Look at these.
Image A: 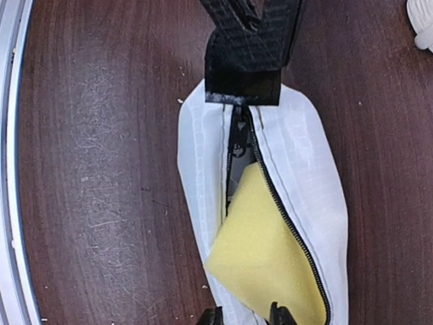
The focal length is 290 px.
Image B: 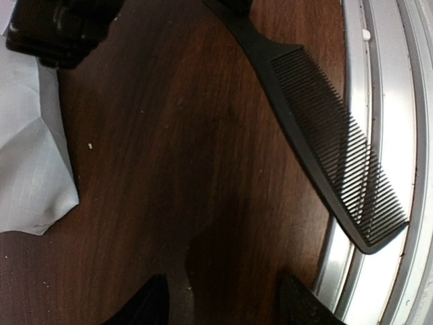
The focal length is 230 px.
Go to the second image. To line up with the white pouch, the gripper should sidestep left.
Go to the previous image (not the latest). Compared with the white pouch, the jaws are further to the left in the image.
